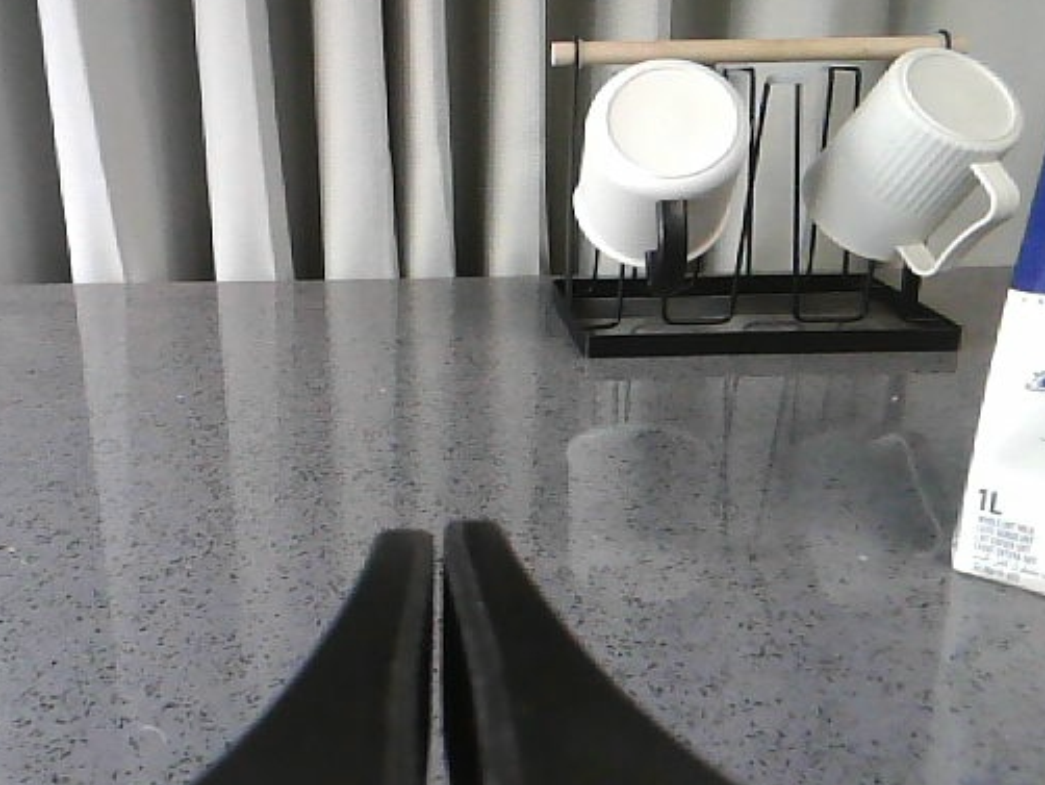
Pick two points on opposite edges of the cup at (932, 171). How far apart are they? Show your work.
Physical span ≈ 9.8 cm
Edge pixels: (857, 111), (998, 224)
Span in pixels = √((998 − 857)² + (224 − 111)²) = 181 px
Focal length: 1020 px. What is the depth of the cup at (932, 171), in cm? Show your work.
Depth = focal length × physical span ÷ span in pixels = 1020 × 9.8 ÷ 181 = 55.2 cm
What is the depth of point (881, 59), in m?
0.619
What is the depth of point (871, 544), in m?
0.401
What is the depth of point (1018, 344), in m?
0.351
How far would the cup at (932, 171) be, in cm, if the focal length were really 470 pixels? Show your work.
Depth = focal length × physical span ÷ span in pixels = 470 × 9.8 ÷ 181 = 25.4 cm
